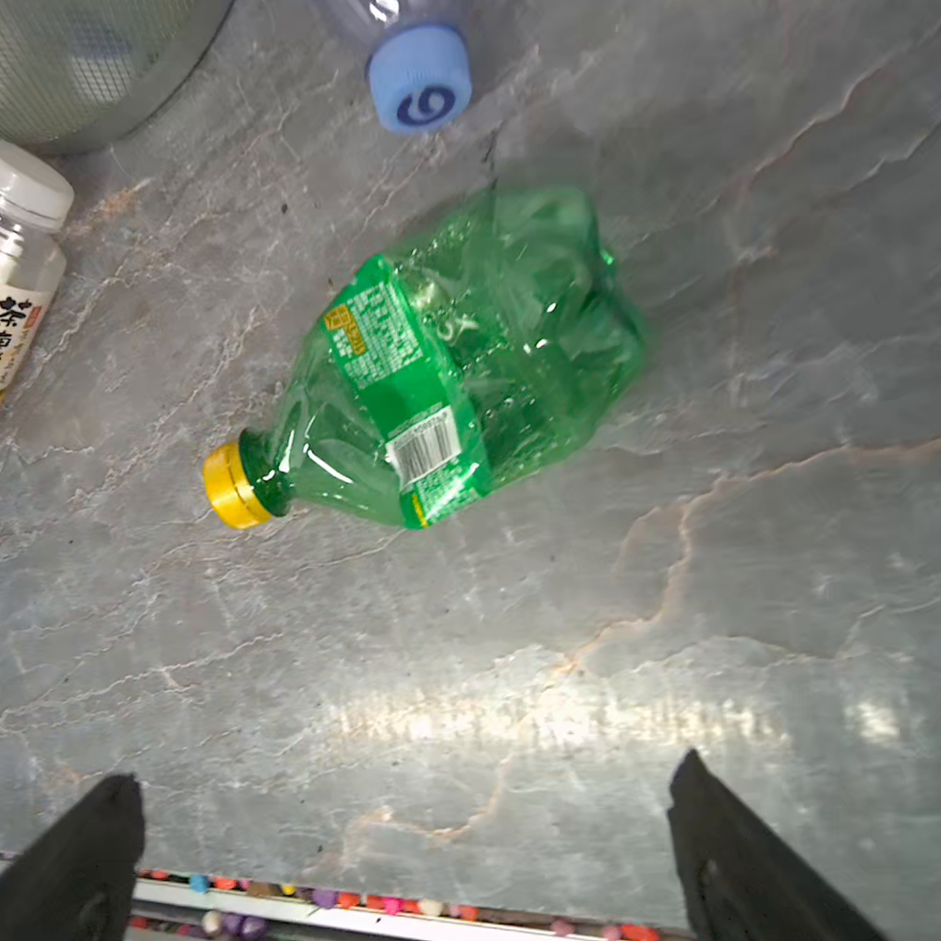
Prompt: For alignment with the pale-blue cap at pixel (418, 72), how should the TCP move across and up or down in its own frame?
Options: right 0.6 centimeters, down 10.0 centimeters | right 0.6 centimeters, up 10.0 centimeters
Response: right 0.6 centimeters, up 10.0 centimeters

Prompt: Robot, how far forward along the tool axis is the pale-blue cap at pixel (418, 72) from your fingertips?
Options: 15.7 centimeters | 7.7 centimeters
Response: 15.7 centimeters

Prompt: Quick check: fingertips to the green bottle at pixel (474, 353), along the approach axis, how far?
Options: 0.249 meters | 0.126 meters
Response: 0.126 meters

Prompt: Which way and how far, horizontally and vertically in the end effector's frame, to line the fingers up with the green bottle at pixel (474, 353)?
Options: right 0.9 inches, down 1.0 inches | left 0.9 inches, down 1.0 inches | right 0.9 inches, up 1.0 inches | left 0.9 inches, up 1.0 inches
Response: right 0.9 inches, up 1.0 inches

